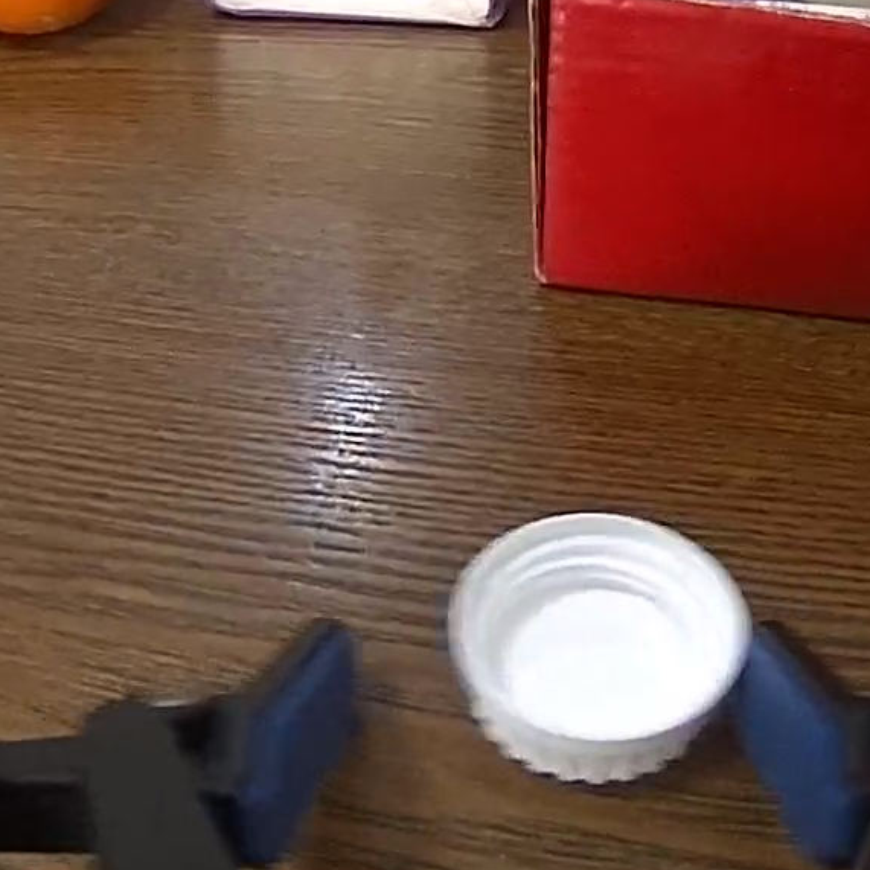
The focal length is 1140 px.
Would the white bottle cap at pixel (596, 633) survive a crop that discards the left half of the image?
yes
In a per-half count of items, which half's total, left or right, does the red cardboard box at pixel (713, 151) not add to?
left
